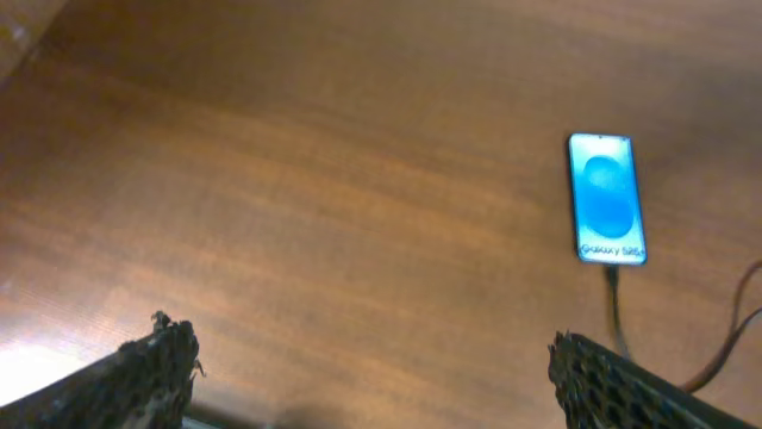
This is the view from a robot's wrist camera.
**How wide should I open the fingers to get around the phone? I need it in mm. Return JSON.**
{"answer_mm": 77}

